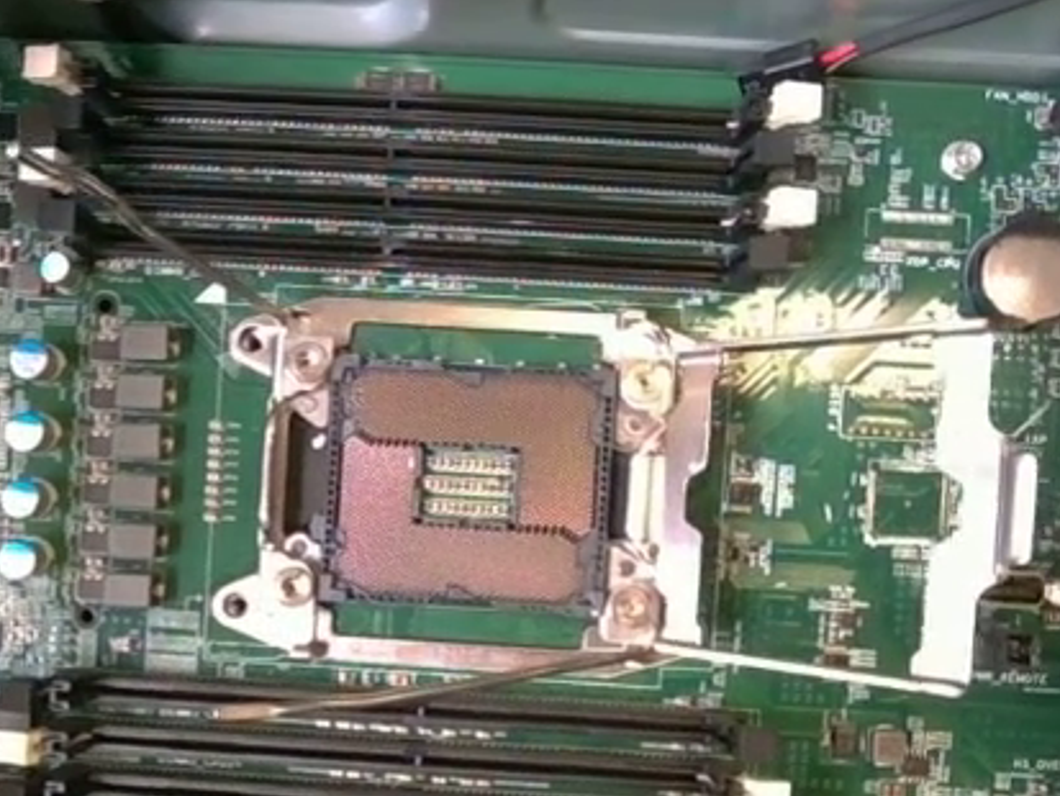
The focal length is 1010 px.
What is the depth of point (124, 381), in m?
0.21
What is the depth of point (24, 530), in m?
0.22
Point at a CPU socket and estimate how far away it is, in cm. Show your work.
Pixel: (447, 473)
Endpoints: (265, 473), (685, 499)
Span in pixels = √((685 - 265)² + (499 - 473)²) = 421 px
Real span ≈ 8.6 cm
Distance = focal length · real span / span in pixels = 1010 · 8.6 / 421 = 20.6 cm
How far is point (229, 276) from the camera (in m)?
0.20
